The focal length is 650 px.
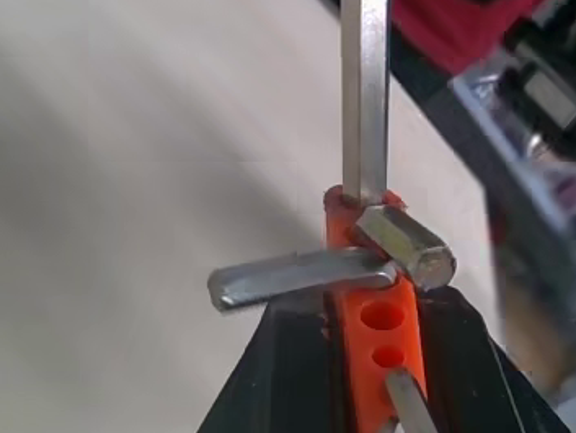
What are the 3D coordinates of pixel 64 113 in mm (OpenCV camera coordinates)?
(-76, -35, 222)

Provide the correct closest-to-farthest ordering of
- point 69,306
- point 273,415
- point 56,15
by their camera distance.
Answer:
point 273,415, point 69,306, point 56,15

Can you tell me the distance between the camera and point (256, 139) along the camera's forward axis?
335mm

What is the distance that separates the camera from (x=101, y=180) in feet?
0.712

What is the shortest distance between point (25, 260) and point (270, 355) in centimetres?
12.3

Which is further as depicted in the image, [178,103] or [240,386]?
[178,103]

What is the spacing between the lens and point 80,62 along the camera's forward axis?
0.248m

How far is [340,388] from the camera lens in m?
0.069

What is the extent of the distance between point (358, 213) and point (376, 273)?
0.40 inches

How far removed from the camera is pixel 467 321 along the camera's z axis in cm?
7.9

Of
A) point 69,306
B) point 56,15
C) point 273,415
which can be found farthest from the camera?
point 56,15

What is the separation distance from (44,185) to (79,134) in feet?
0.107

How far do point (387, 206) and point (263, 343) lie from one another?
26mm

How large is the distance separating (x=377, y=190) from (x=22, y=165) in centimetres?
13.9

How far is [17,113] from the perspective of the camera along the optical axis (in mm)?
204

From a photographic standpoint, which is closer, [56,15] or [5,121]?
[5,121]

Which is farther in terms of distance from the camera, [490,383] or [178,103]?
[178,103]

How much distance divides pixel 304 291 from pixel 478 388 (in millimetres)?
22

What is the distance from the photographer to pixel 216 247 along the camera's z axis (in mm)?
247

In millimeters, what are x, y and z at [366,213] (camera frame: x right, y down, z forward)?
(10, 0, 84)

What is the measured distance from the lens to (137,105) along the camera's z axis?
26.3 centimetres

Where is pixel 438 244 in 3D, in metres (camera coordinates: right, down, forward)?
(0.018, 0.003, 0.078)

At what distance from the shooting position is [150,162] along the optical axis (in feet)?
0.807
